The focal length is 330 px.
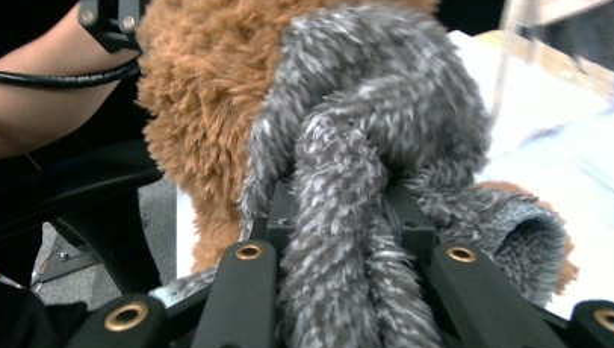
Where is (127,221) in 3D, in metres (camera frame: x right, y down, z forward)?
(-0.250, 0.067, 0.454)

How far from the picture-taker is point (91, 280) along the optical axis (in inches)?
48.55

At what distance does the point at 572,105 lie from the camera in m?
0.382

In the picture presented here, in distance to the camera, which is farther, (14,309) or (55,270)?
(55,270)

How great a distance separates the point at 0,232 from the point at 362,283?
484mm

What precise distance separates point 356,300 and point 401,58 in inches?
2.51

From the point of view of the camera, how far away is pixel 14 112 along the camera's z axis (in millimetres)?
312

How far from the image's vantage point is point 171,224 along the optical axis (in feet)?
4.370

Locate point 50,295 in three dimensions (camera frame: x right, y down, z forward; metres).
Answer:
(-0.958, 0.456, 1.207)

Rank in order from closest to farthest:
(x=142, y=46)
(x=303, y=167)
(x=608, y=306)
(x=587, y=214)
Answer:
(x=608, y=306)
(x=303, y=167)
(x=142, y=46)
(x=587, y=214)

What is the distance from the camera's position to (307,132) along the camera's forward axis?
0.284 feet

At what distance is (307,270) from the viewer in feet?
0.211

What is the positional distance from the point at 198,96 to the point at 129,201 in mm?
381

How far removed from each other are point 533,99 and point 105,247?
0.599m

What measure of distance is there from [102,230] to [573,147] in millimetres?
568

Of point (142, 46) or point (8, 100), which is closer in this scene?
point (142, 46)

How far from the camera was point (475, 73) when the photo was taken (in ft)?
1.556

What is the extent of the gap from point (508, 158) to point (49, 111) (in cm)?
46.8

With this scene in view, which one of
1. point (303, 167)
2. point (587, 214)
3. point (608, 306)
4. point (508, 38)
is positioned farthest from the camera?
point (587, 214)

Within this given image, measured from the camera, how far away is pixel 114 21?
6.36 inches

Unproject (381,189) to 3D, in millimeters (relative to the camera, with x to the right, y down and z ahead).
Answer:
(20, 4, 90)

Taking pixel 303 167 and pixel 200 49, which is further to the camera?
pixel 200 49

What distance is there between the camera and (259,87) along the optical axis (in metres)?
0.110
